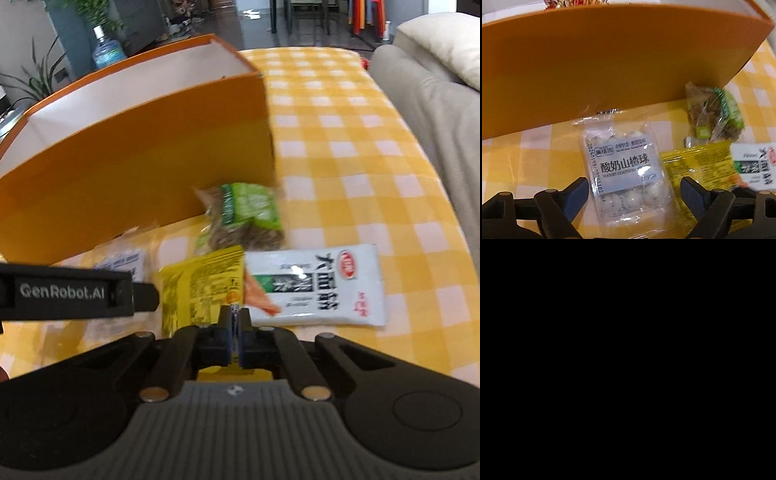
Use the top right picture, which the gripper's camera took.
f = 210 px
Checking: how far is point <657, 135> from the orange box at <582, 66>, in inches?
4.1 inches

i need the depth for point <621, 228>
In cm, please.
15.5 centimeters

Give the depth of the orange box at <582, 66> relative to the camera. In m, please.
0.133 meters

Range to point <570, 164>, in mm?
172 millimeters

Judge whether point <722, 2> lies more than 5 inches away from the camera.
Yes

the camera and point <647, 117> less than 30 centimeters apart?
Yes

